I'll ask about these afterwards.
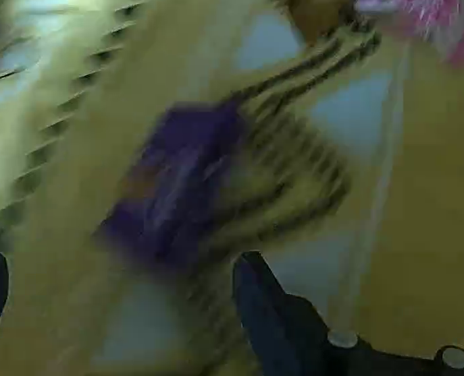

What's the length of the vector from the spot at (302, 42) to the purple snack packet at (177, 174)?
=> Approximately 88 millimetres
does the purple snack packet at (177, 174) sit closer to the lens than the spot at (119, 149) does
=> Yes
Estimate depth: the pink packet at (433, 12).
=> Approximately 168 millimetres
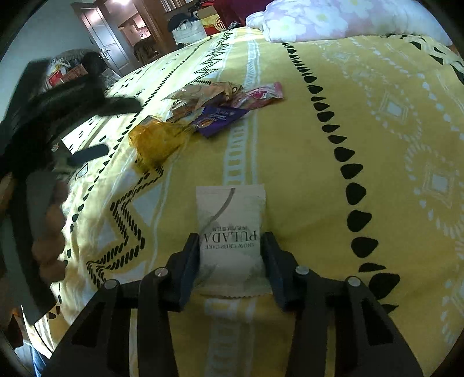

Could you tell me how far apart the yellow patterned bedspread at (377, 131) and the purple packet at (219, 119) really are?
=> Approximately 161 millimetres
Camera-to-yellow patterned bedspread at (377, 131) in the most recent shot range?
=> Approximately 114 millimetres
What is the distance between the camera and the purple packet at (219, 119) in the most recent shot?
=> Approximately 178 millimetres
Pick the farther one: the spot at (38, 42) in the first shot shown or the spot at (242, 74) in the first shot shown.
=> The spot at (38, 42) in the first shot shown
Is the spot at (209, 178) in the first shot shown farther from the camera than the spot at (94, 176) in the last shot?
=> No
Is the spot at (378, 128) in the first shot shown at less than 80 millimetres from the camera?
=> No
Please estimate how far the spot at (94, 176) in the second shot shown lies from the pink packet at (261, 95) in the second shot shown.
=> Approximately 286 millimetres
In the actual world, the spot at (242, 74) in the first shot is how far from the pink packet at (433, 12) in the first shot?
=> Approximately 101 millimetres
